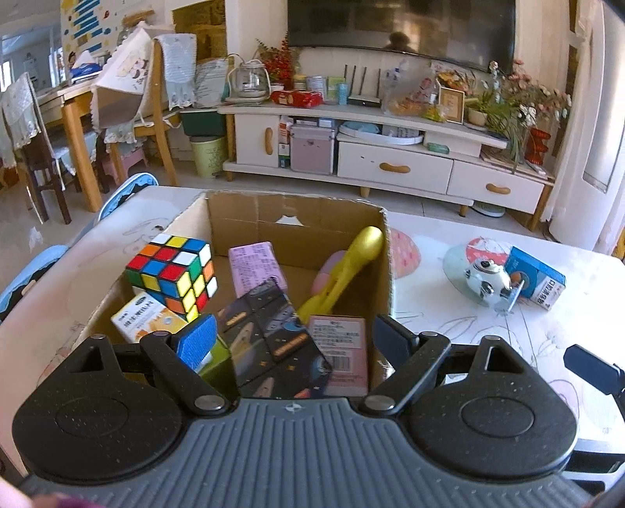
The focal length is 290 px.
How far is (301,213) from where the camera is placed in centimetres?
32.1

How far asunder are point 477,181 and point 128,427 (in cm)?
146.5

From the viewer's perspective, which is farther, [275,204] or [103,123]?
[103,123]

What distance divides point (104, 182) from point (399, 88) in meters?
1.762

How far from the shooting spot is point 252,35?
129.0 cm

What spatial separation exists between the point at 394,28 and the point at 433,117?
506 millimetres

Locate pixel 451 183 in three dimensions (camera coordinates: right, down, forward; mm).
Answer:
(733, -302, 1205)

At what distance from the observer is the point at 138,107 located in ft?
4.013

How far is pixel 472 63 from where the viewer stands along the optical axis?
1.044m

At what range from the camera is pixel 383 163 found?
4.116 feet

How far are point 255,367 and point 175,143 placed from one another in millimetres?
1932

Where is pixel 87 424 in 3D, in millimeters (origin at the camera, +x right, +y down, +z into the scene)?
(-47, 40, 43)

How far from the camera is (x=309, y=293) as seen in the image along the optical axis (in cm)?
32.7

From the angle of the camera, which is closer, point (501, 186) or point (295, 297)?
point (295, 297)

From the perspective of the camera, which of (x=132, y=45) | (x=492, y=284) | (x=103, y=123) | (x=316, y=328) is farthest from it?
(x=103, y=123)

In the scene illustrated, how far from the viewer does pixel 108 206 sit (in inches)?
19.31

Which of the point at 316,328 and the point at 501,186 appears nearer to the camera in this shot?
the point at 316,328

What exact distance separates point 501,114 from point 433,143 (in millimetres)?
441

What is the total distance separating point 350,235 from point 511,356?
0.250m

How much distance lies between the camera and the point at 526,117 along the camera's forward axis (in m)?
0.965

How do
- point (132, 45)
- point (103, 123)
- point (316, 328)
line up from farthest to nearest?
point (103, 123)
point (132, 45)
point (316, 328)

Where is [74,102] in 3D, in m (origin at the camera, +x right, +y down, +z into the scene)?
(-1.132, -0.739, 0.999)

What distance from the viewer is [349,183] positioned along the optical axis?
4.442ft
